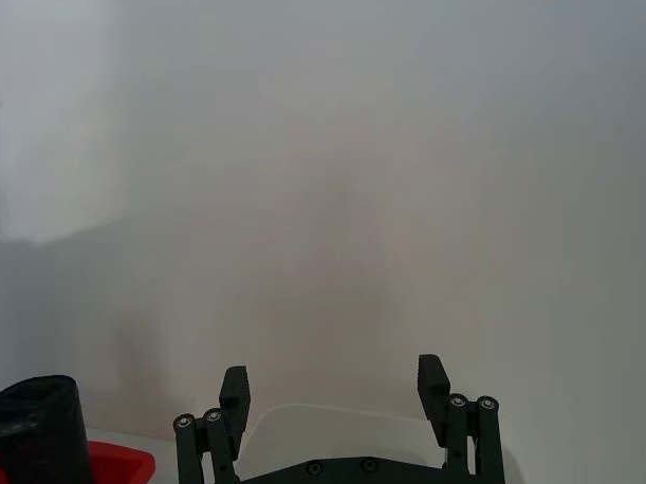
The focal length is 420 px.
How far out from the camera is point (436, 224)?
1.132ft

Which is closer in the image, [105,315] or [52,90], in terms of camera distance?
[52,90]

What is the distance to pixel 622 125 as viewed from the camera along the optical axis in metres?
0.301

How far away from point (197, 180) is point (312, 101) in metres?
0.124

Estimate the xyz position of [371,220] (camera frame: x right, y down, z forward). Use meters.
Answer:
(0.041, -0.018, 0.353)

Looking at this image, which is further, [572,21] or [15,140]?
[15,140]

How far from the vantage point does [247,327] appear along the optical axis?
40.2 cm

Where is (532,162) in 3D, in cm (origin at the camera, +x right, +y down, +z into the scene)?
(16.1, -6.2, 31.9)

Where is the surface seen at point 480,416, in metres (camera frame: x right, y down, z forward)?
(0.052, 0.058, 0.136)

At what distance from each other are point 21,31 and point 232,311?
0.309 metres

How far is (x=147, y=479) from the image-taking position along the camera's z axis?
0.327 m

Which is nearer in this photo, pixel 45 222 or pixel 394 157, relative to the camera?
pixel 394 157

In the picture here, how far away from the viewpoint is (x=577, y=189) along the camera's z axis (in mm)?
318

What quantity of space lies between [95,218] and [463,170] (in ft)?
1.113

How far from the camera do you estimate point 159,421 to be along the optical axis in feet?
1.477

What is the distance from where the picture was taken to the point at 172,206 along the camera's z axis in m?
0.382

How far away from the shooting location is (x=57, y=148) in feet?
1.268

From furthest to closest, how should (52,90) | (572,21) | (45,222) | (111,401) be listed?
(111,401), (45,222), (52,90), (572,21)

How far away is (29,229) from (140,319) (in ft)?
0.468

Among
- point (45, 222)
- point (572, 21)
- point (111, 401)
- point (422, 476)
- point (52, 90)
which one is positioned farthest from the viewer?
point (111, 401)

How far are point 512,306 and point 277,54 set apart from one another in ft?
0.935

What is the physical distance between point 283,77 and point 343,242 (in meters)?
0.145

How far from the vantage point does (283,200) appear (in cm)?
36.2
